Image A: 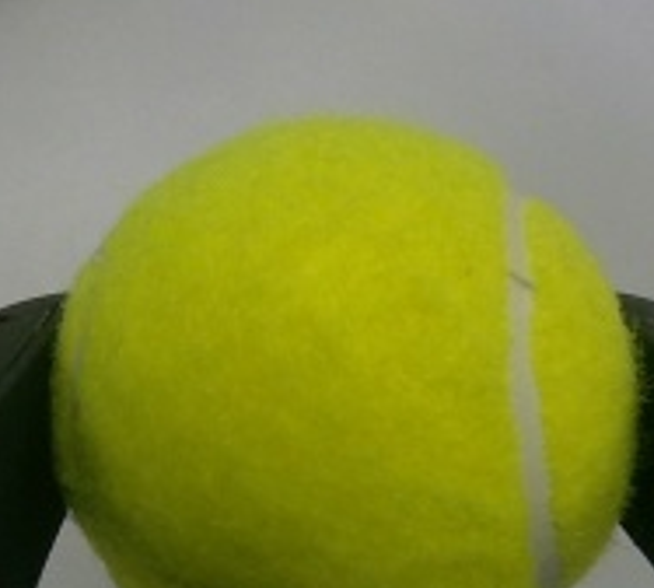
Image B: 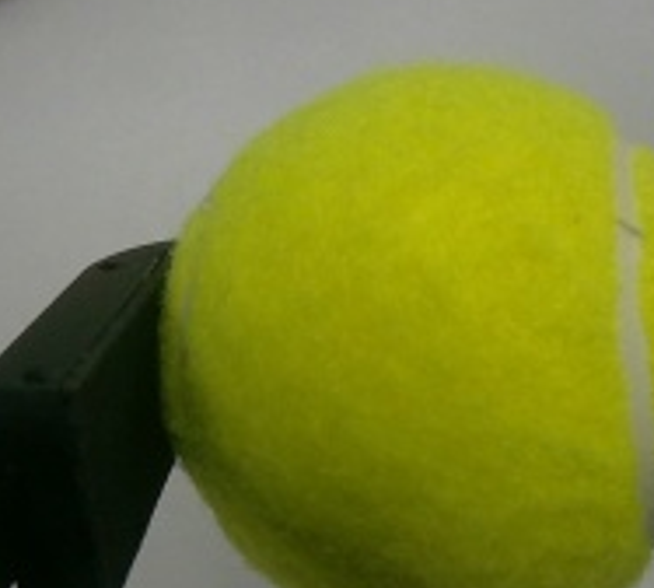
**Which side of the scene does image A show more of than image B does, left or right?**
right

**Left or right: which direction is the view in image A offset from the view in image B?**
right

